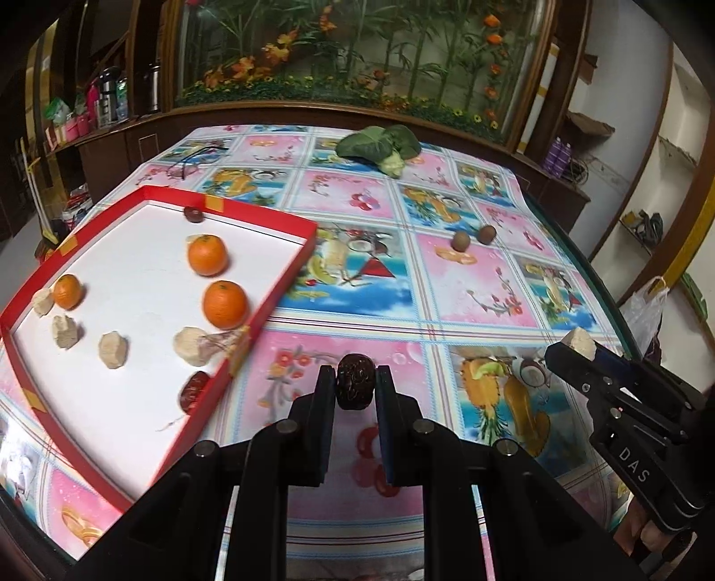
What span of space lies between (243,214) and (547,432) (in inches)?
13.35

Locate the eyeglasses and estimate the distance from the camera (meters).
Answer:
[196, 156], 0.387 meters

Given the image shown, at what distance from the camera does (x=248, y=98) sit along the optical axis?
938 millimetres

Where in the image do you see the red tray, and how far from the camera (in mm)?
(264, 308), 174 mm

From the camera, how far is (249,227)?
0.258 metres

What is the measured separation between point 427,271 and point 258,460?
0.234 metres

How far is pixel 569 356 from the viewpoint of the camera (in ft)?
0.398

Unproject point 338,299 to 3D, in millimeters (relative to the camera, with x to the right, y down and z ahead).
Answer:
(-12, -2, 221)

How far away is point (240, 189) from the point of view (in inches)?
12.62

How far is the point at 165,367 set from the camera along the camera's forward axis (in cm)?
14.7

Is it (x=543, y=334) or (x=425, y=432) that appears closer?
(x=425, y=432)

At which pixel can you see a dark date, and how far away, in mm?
(355,380), 116 mm

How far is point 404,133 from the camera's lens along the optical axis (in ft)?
1.299

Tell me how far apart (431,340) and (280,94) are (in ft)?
4.261

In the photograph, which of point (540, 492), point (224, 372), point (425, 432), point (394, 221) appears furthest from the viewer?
point (394, 221)

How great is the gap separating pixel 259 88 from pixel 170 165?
3.130 ft

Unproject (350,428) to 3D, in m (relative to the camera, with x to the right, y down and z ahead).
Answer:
(-0.003, 0.075, 0.153)

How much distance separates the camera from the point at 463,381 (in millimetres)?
187

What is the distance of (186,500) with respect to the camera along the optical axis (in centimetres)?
4.4

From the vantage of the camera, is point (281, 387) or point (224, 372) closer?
point (224, 372)
